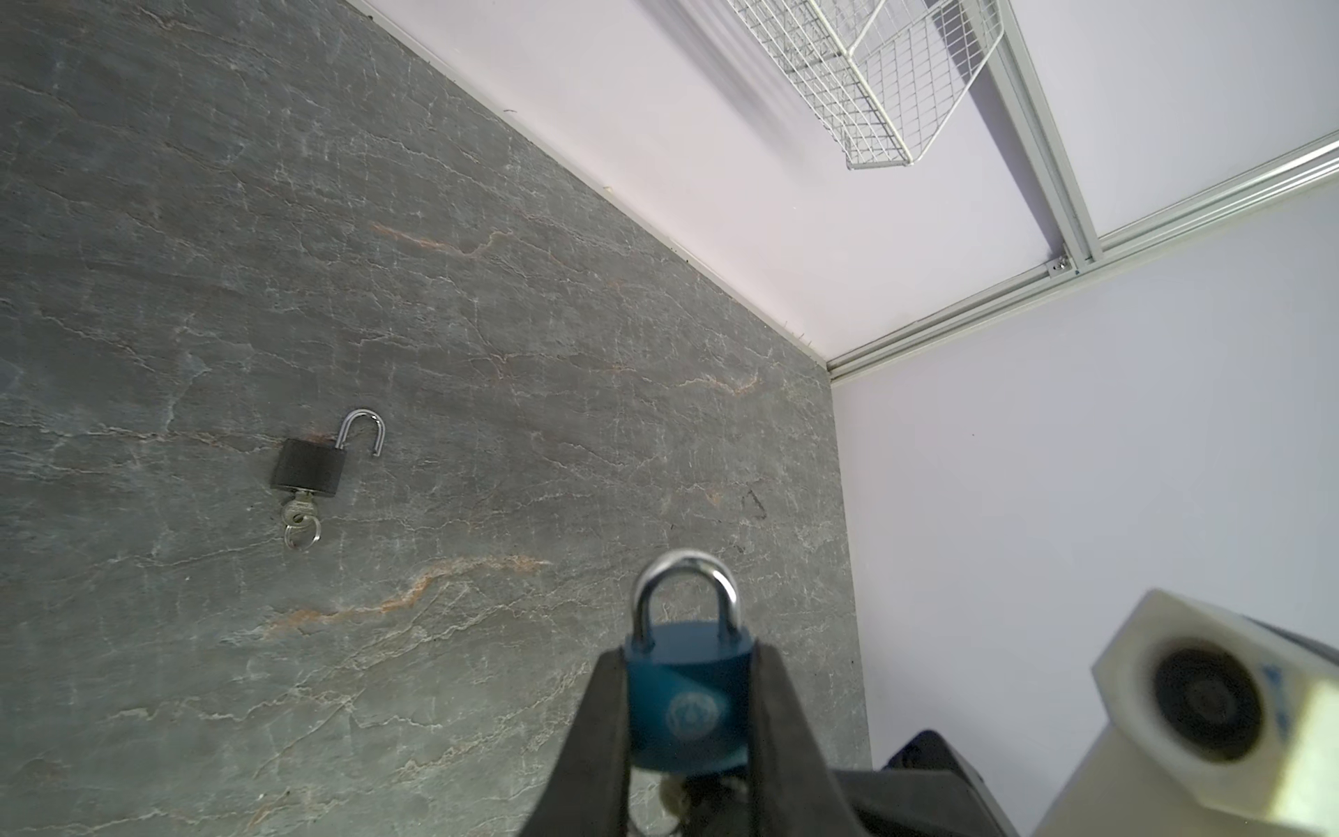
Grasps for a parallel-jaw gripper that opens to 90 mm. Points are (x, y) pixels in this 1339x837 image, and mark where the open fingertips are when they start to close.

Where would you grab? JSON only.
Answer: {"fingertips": [[245, 478], [356, 495]]}

